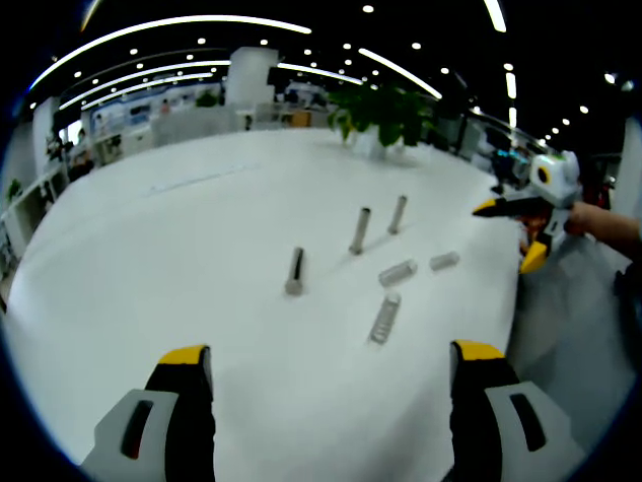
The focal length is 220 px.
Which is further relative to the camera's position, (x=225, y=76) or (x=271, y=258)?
(x=225, y=76)

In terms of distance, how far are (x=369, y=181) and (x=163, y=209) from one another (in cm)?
43.4

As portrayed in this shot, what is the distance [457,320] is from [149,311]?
0.310 metres

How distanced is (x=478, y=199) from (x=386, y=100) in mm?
428

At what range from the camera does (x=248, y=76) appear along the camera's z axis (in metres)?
3.352

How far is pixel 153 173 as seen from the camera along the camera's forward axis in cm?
42.8

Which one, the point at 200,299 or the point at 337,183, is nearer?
the point at 200,299

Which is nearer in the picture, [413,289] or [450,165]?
[413,289]

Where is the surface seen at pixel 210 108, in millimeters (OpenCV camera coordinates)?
(-533, -638, 788)

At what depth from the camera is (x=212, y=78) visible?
344.7 cm

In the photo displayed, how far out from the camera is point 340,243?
10.60 inches

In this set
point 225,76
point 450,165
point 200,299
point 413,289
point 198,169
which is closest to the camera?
point 200,299

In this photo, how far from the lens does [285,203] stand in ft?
1.107

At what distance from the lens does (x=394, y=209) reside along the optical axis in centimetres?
37.1

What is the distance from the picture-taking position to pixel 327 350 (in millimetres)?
153

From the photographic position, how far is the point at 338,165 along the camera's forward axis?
0.553 m

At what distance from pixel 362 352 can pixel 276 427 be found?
3.52 inches

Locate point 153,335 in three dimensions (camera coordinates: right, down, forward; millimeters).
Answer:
(-145, 80, 130)

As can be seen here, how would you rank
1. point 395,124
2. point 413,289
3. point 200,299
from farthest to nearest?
point 395,124
point 413,289
point 200,299

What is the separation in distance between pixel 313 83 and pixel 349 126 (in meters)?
5.335

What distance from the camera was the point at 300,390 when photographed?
4.87 inches

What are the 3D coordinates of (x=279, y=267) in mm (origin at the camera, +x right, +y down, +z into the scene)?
(-44, 28, 222)
